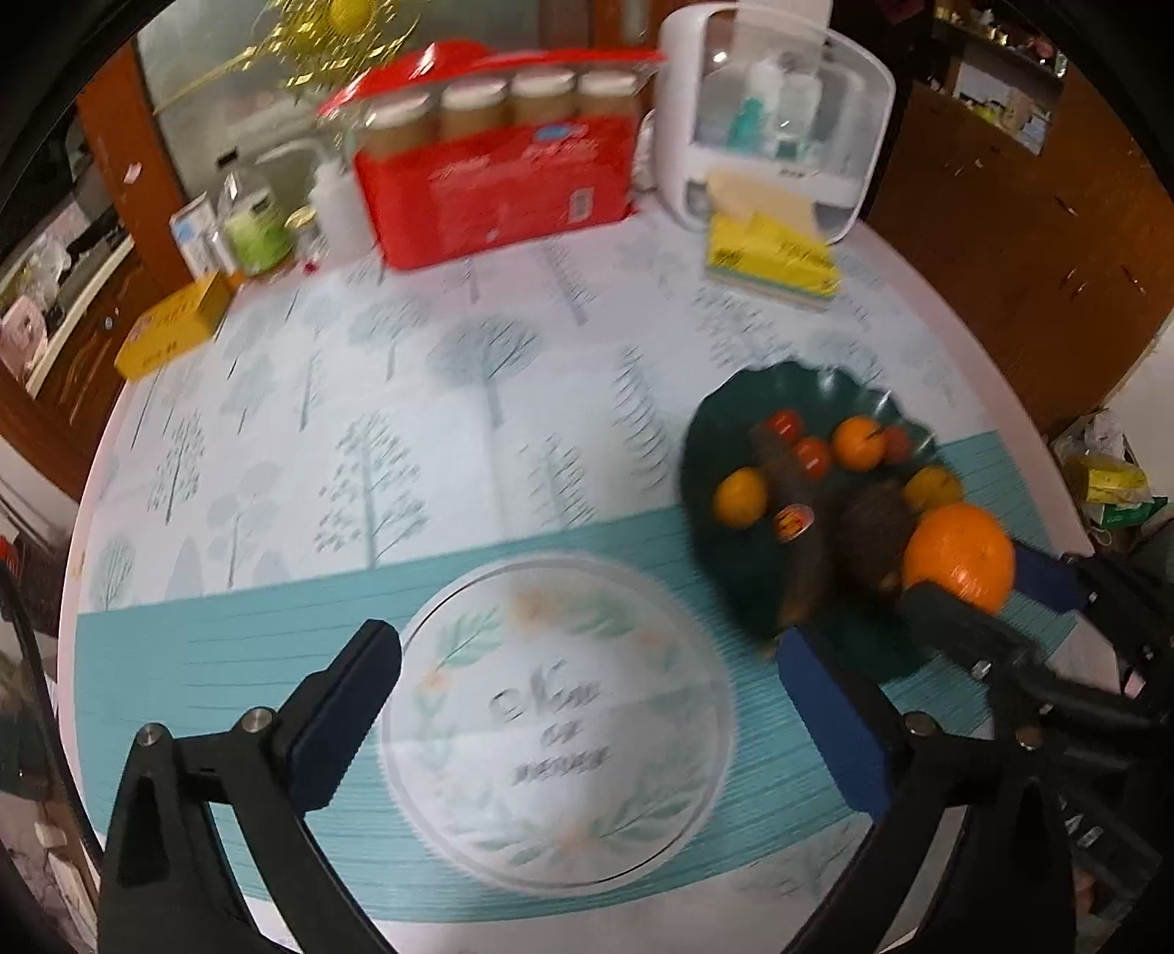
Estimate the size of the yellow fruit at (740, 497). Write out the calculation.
Real size ≈ 3.1 cm
Edges: (725, 478), (757, 519)
Size in the image = √((757 − 725)² + (519 − 478)²) = 52 px
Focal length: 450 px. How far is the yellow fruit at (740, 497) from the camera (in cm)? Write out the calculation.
Depth = focal length × real size / size in the image = 450 × 3.1 / 52 = 26.8 cm
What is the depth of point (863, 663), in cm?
21.6
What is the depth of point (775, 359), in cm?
34.8
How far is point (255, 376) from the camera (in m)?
0.345
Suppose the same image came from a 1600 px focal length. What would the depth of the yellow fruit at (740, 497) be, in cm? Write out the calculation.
Depth = focal length × real size / size in the image = 1600 × 3.1 / 52 = 95.4 cm
